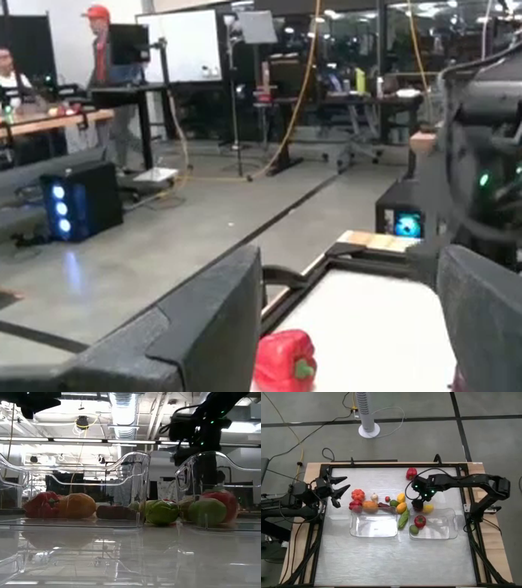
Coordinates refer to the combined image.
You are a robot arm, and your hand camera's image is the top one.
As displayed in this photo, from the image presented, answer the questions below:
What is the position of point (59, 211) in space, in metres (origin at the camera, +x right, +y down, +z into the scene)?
(-1.330, 0.102, 3.344)

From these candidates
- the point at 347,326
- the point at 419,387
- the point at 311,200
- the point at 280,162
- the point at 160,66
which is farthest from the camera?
the point at 280,162

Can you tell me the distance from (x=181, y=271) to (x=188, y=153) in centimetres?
279.1

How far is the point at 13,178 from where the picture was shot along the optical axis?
3169 mm

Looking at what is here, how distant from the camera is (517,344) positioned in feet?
0.23

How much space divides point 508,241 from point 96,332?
2150mm

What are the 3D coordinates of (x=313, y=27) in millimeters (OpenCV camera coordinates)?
(489, -1559, 4424)

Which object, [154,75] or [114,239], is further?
[154,75]

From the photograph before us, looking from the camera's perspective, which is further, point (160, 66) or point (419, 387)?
point (160, 66)

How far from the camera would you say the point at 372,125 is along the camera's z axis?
181.67 inches

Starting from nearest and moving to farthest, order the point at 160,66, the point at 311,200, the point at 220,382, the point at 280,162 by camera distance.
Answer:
1. the point at 220,382
2. the point at 311,200
3. the point at 160,66
4. the point at 280,162

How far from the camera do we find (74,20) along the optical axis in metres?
4.77

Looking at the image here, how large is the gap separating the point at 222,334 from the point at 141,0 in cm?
579.2

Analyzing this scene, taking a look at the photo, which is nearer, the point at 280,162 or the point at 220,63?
the point at 220,63

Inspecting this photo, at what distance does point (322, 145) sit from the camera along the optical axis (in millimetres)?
5129

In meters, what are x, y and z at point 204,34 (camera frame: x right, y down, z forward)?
(-0.481, -1.387, 4.201)

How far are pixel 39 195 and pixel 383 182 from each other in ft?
8.81

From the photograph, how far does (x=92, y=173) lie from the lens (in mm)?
3365

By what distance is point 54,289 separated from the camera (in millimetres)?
2723

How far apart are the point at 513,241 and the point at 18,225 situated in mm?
3635

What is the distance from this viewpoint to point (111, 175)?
352.3cm

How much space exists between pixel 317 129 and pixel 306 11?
3.856 ft

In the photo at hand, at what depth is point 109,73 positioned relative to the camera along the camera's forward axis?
3739 millimetres
